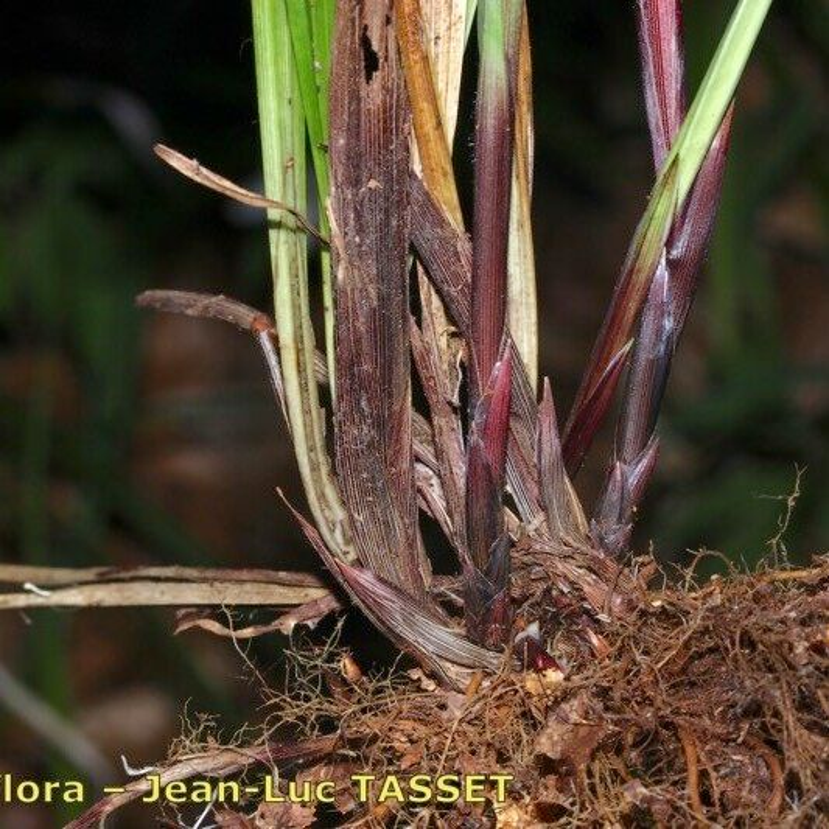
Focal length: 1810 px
Going straight from the dead leaf fragment at (x=571, y=733) to the surface at (x=283, y=154) covers 6.8 centimeters.
Measured point to point, the surface at (x=797, y=621) and the grass blade at (x=523, y=220) are 5.2 centimeters apart.
In this image, the depth of the dead leaf fragment at (x=571, y=733) is roughly 18.9 centimeters.
The camera is separated from the grass blade at (x=523, y=220) by 19.8 centimeters.
The 3D distance between the surface at (x=406, y=59) and the surface at (x=392, y=549) comes to 5.2 centimeters.
